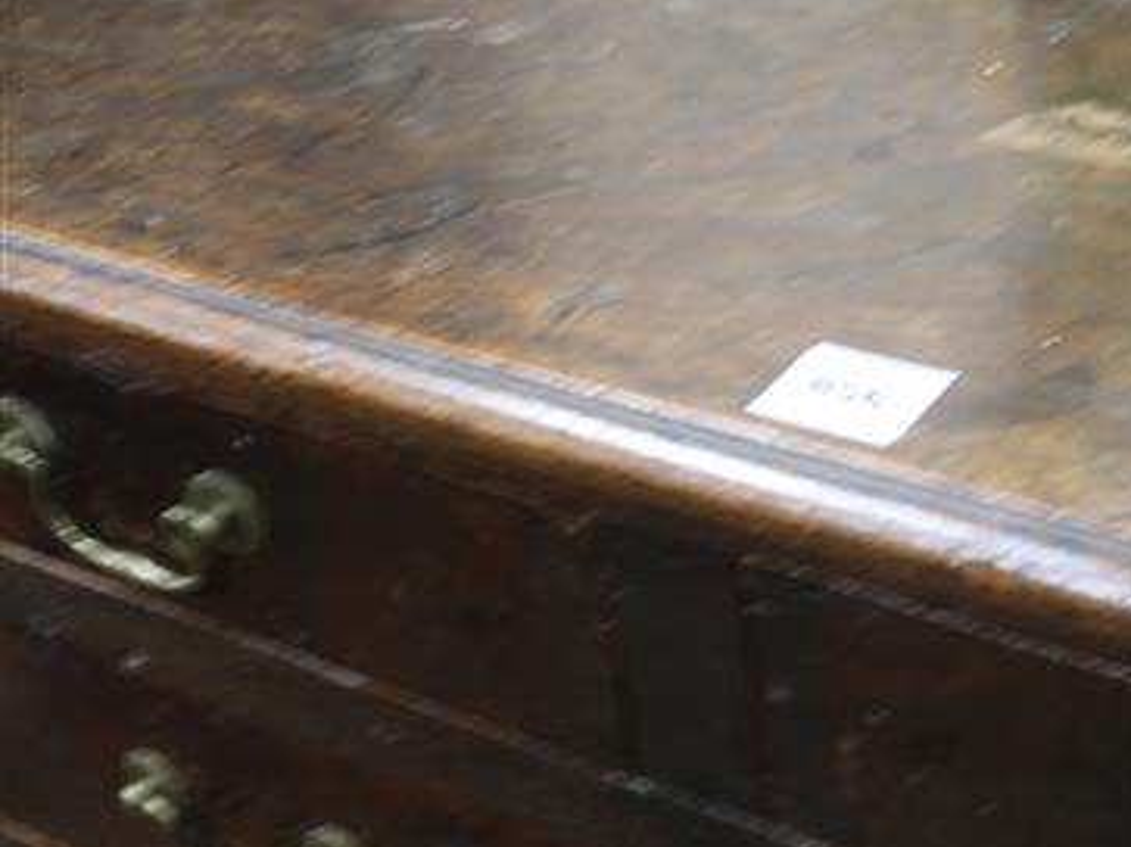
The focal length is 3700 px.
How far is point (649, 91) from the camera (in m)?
1.138
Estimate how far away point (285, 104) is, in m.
1.148
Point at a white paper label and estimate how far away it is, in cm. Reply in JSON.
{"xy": [852, 393], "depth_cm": 98.4}
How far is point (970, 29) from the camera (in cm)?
116.5
